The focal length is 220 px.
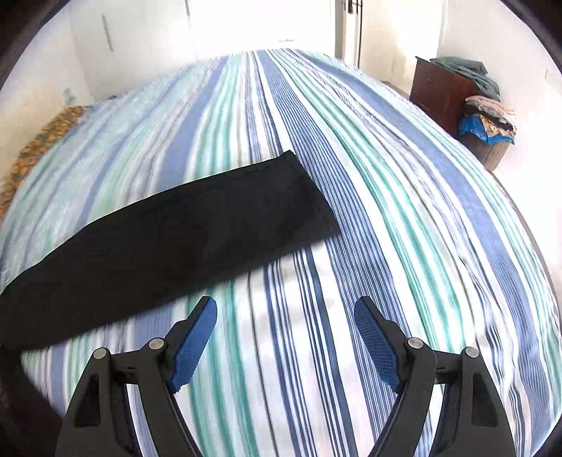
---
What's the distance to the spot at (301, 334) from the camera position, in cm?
18 cm.
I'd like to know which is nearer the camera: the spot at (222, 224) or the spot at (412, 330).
The spot at (412, 330).
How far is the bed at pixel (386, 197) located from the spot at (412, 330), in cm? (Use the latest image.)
17 cm.
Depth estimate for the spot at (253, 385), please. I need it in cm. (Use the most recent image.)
16 cm.
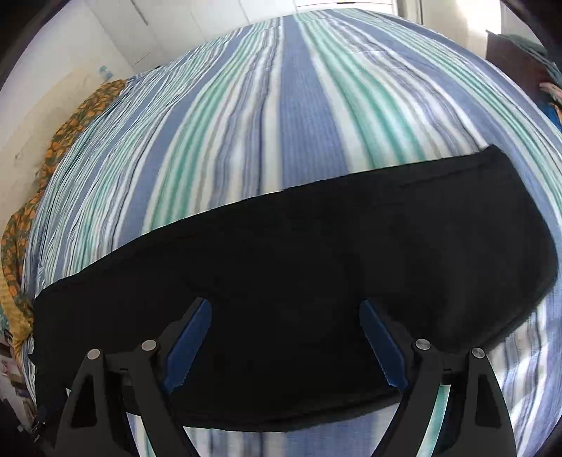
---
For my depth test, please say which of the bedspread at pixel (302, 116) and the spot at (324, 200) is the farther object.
The bedspread at pixel (302, 116).
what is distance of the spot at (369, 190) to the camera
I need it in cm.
15 cm.
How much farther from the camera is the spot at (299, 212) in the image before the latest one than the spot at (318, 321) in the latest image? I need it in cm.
12 cm.
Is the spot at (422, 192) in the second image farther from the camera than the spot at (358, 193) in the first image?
No.
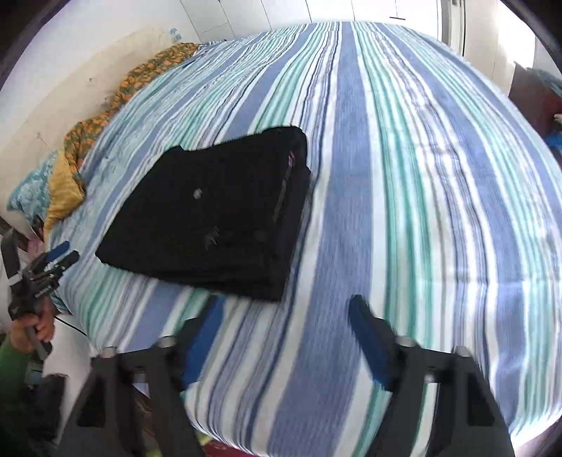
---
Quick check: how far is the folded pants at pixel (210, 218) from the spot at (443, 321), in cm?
25 cm.
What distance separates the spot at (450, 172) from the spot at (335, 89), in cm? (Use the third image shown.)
28 cm.
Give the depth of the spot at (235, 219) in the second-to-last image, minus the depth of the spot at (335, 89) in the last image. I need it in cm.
-19 cm.
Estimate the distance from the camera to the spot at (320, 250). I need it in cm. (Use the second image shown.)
14 cm.
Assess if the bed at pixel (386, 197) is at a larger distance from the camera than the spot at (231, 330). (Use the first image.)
Yes.
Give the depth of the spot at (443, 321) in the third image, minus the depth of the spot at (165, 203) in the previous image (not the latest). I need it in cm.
-5 cm.
